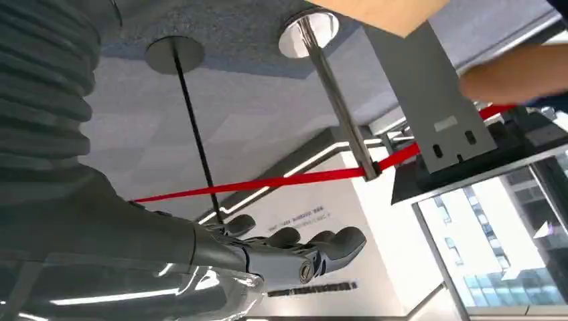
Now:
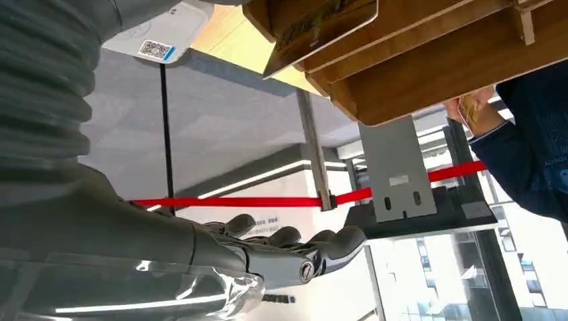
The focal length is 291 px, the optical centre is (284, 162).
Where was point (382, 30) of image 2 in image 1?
out of view
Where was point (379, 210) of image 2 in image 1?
[430, 161]
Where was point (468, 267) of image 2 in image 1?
[539, 227]
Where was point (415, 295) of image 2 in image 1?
[483, 266]
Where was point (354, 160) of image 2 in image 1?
[390, 134]
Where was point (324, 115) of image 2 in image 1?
[348, 88]
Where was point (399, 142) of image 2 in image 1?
[437, 83]
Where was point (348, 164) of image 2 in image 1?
[384, 139]
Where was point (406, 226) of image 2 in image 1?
[463, 171]
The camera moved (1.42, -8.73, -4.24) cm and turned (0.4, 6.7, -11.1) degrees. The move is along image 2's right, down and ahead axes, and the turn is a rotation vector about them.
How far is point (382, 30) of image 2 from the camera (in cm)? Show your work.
Match in image 1: out of view, so can't triangulate
Estimated depth ≈ 14.3 cm
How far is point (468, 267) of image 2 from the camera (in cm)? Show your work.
Match in image 1: (539, 227)
Lens distortion: small
Corrected for the turn = (539, 227) rotated by (-0.4, -6.7, 11.1) degrees = (469, 264)
Shift in y = 264 - 267 = -3 px, too small to triangulate
Estimated depth ≈ 324.6 cm
